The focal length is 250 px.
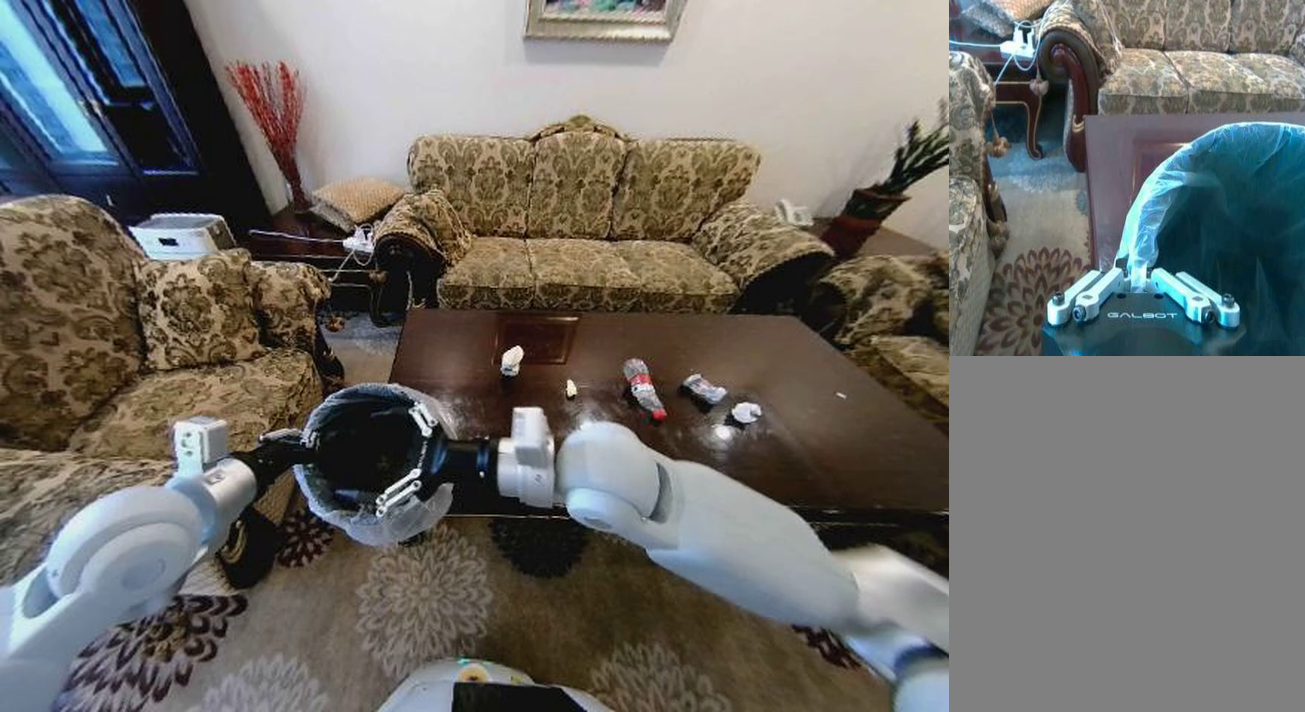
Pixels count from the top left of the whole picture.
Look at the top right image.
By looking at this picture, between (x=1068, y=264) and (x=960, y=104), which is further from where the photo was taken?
(x=1068, y=264)

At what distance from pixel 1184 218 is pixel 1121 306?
0.108 m

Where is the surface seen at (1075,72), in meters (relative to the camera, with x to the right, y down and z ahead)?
(-0.269, -0.417, 1.317)

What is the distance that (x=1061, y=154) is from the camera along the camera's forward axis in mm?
1636

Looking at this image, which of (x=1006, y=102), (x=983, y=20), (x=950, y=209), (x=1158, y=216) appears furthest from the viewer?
(x=983, y=20)

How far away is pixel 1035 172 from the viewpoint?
1.506m

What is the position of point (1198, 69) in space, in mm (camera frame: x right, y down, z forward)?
(450, -514, 1591)

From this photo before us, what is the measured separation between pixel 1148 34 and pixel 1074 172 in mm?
927

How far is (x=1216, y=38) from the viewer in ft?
6.259

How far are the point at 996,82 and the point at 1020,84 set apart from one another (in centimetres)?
12.5

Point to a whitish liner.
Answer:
(1242, 225)

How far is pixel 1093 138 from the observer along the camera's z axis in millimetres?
916

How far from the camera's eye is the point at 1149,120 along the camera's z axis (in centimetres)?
103.3

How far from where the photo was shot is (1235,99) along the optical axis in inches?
58.27

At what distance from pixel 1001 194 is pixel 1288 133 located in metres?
1.436

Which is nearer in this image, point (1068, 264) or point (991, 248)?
point (991, 248)

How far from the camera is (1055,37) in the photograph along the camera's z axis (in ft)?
4.063

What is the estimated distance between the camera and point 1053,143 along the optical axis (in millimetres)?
1664
